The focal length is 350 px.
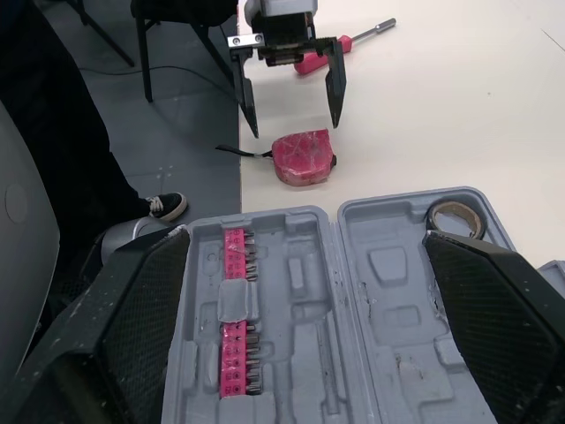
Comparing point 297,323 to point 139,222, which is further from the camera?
point 139,222

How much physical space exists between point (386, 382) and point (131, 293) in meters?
0.19

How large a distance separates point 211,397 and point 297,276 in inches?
3.89

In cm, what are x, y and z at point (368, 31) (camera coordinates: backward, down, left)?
(-45.3, -24.5, -11.6)

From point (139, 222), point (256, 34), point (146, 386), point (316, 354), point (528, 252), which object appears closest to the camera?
point (146, 386)

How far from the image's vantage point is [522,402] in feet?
0.21

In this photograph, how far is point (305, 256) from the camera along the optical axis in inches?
10.63

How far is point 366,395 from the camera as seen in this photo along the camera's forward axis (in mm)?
201

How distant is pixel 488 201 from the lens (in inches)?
10.52

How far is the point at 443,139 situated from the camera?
1.104ft

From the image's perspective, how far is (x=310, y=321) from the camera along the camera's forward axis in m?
0.24

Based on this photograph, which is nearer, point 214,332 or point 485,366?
point 485,366

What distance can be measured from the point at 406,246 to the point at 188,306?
172mm

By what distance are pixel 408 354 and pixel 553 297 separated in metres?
0.18

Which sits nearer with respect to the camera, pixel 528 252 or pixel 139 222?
pixel 528 252

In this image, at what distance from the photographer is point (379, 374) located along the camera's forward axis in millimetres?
210

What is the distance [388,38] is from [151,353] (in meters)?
0.50

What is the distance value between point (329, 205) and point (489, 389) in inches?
9.39

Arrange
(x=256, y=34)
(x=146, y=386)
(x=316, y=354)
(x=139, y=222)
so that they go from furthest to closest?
(x=139, y=222), (x=256, y=34), (x=316, y=354), (x=146, y=386)

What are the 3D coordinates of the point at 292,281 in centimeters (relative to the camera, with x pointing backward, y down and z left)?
(-25.9, 5.0, -0.8)

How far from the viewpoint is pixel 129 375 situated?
62mm

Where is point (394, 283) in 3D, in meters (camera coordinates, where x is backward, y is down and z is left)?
(-0.250, 0.050, -0.082)

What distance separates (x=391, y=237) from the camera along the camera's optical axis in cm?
27.3
